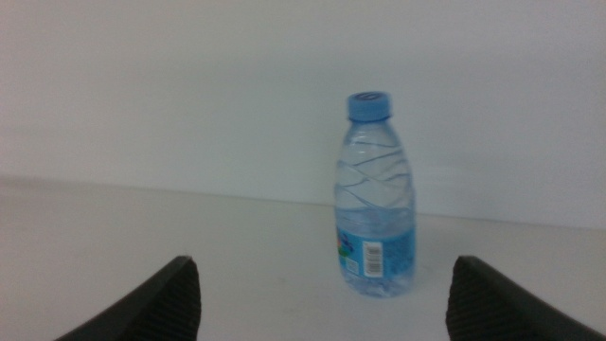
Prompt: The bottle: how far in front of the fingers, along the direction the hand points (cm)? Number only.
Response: 19.5

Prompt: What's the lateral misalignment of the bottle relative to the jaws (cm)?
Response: 4.5 right

